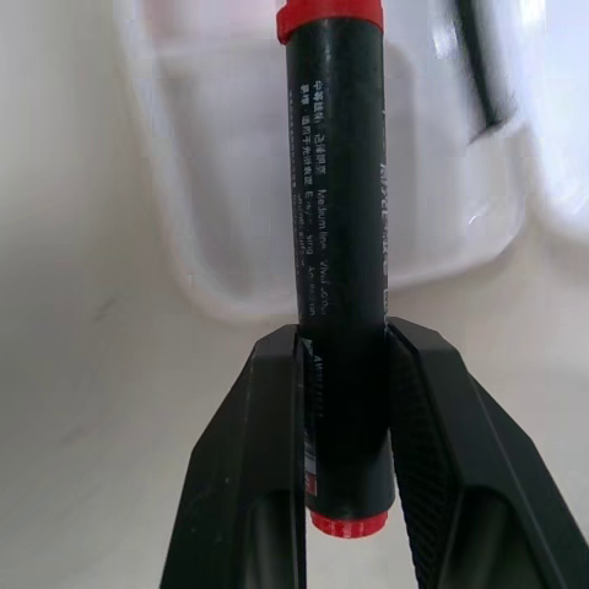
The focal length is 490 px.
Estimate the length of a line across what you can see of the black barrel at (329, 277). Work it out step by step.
Physical size ≈ 1.7 cm
Opposite edges: (297, 278), (387, 276)
Size in the image = √((387 − 297)² + (278 − 276)²) = 90 px
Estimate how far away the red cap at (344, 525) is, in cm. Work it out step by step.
Physical size ≈ 1.4 cm
Opposite edges: (314, 525), (384, 525)
Size in the image = 384 − 314 = 70 px
Distance = focal length × physical size ÷ size in the image = 490 × 1.4 ÷ 70 = 9.8 cm
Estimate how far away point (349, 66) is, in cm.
8.2
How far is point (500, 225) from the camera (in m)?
0.138
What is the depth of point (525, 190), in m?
0.135
